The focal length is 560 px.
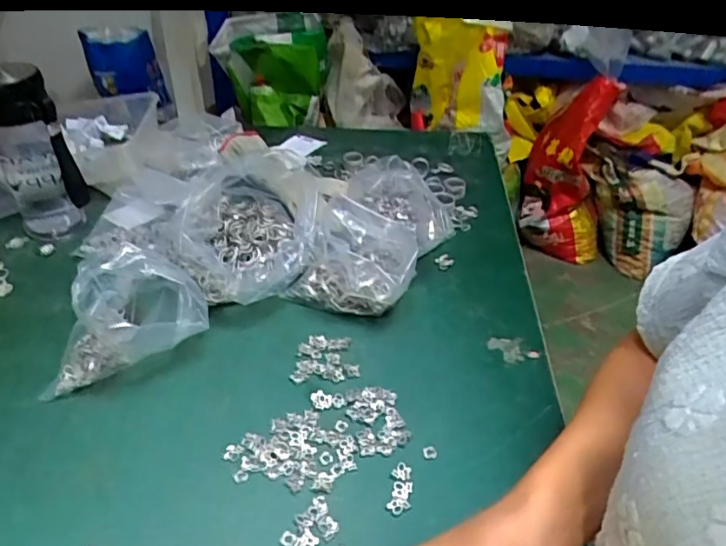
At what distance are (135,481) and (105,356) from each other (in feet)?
0.436

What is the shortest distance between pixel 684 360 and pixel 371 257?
0.332 metres

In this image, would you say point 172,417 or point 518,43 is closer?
point 172,417

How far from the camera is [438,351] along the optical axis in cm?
52.5

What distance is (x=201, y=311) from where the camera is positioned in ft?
1.608

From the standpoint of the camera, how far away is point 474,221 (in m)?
0.697

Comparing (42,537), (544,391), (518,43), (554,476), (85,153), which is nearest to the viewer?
(554,476)

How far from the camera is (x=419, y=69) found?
65.58 inches

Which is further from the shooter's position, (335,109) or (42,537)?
(335,109)

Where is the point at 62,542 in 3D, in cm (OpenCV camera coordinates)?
(-20.3, 18.2, 38.0)

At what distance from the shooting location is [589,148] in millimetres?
1708

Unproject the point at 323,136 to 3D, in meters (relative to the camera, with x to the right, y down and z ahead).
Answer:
(-0.061, -0.210, 0.866)

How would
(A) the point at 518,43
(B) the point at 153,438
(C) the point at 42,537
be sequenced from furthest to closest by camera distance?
(A) the point at 518,43
(B) the point at 153,438
(C) the point at 42,537

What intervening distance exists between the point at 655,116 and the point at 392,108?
837 mm

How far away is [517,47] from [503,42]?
0.082 m

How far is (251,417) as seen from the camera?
1.510 ft

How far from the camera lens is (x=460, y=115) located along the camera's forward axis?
1654 mm

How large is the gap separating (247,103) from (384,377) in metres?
1.559

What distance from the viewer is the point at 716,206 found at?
1654mm

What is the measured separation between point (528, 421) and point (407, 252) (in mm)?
202

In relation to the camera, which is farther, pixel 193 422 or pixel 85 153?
pixel 85 153

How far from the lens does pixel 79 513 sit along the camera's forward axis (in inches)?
15.63

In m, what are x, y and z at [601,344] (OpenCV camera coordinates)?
(0.660, 0.198, 1.560)
